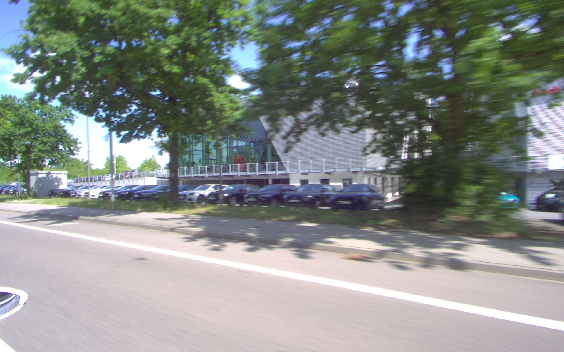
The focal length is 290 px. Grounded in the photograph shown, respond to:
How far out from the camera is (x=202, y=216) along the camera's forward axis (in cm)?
1195

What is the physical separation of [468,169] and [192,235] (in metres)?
7.90

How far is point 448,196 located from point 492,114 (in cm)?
371

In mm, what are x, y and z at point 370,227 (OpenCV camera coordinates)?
(2623, 1321, 8552)

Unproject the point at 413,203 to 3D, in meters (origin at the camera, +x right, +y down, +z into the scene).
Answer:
(4.20, 0.67, 9.24)

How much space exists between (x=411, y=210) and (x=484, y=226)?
2.09 m

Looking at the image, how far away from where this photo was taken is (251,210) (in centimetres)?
1269

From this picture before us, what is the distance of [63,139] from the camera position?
25933 millimetres

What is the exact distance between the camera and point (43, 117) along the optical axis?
25.2 metres

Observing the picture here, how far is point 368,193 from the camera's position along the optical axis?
525 inches

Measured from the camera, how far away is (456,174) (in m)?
8.44

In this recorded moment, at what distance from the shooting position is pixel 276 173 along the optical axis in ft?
104

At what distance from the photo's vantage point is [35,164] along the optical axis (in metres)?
27.0

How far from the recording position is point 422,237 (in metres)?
7.12

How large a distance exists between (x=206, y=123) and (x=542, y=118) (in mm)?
23841

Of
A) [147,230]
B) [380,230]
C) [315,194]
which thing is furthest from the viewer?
[315,194]

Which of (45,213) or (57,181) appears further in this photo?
(57,181)

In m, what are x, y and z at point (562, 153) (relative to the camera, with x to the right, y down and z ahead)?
(19.97, -1.90, 20.56)

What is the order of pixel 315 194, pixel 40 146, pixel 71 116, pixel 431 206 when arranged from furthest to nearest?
pixel 71 116 > pixel 40 146 > pixel 315 194 > pixel 431 206

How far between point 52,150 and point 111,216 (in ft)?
55.0

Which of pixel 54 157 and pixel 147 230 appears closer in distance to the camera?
pixel 147 230

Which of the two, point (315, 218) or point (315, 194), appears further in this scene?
point (315, 194)

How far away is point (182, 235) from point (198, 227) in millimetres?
753
